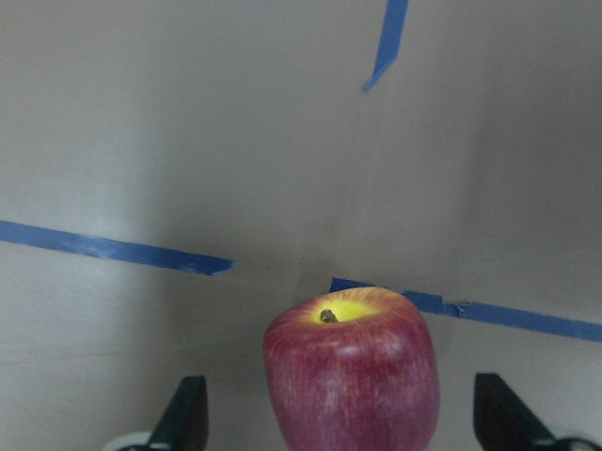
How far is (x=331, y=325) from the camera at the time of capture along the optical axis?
18.6cm

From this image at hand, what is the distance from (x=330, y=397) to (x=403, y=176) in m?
0.102

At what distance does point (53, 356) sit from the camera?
20.9 cm

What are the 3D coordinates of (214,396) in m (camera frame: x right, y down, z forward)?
(-0.046, 0.084, 0.216)

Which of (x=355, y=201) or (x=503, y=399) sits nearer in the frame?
(x=503, y=399)

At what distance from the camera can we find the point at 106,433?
216 mm

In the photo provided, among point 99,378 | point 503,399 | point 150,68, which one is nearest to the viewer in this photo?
point 503,399

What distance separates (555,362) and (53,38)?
10.97 inches

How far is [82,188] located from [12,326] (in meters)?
0.075

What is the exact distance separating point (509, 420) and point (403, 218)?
0.105 meters

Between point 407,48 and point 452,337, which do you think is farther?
point 452,337

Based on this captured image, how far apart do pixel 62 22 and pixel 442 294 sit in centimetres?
20.9

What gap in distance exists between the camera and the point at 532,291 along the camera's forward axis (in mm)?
215

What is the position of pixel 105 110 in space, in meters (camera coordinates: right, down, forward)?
(-0.089, -0.051, 0.193)

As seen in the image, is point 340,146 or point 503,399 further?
point 340,146

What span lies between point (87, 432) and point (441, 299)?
18.6cm

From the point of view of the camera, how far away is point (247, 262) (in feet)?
0.676

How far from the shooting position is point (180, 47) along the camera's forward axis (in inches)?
7.48

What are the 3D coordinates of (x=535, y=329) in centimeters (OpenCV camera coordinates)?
(11.3, 5.1, 21.8)

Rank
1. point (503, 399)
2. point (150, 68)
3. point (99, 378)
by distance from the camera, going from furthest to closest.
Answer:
1. point (99, 378)
2. point (150, 68)
3. point (503, 399)

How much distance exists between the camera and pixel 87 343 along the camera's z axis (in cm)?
20.9

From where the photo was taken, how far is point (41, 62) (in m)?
0.189

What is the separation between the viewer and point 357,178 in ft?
0.663
